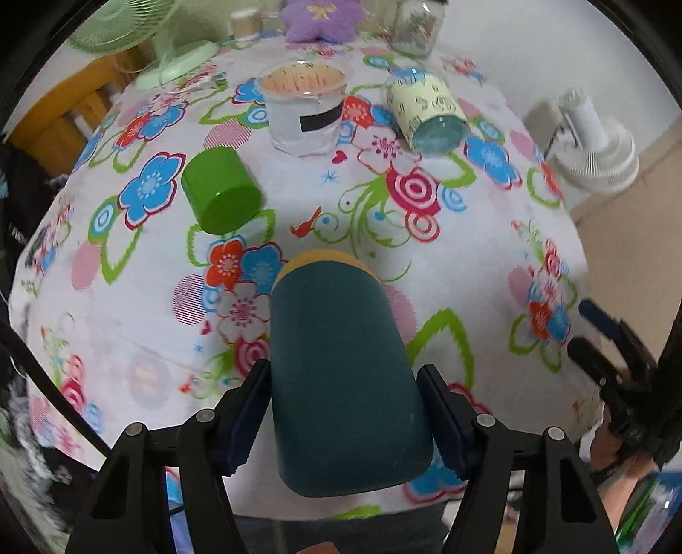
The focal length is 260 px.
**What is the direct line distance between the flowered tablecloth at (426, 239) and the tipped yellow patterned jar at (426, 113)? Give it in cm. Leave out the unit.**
11.0

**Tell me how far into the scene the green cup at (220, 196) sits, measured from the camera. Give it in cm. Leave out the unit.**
14.6

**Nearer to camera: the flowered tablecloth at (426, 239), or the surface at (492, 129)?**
flowered tablecloth at (426, 239)

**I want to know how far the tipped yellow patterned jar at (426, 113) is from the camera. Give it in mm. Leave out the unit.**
170

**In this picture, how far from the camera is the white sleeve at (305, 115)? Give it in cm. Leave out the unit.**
16.1

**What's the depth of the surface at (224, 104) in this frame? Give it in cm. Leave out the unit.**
22.8

